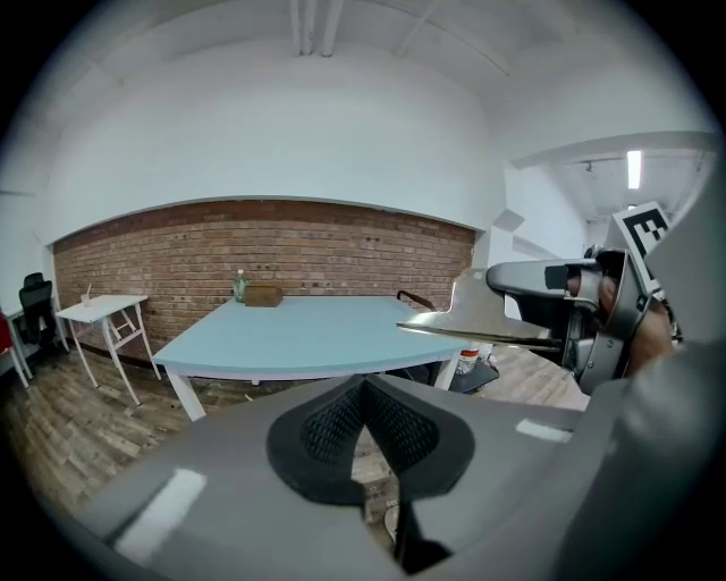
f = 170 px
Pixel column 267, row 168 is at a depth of 83 centimetres.
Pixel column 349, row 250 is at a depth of 122 centimetres.
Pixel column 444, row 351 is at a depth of 61 centimetres.
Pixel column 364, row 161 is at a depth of 98 centimetres.
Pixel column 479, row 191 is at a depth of 125 centimetres.
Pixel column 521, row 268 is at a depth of 12 centimetres.
